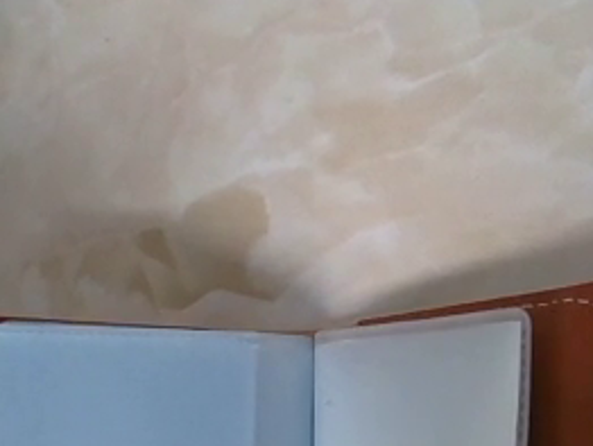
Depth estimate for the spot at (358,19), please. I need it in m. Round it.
0.20 metres
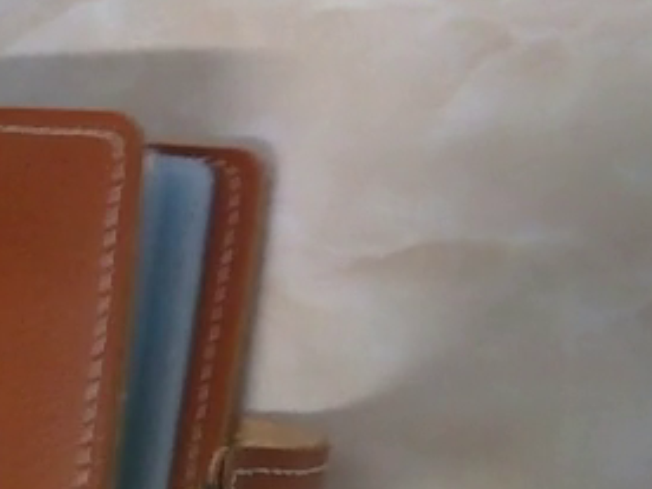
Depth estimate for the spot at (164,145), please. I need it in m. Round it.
0.15 metres
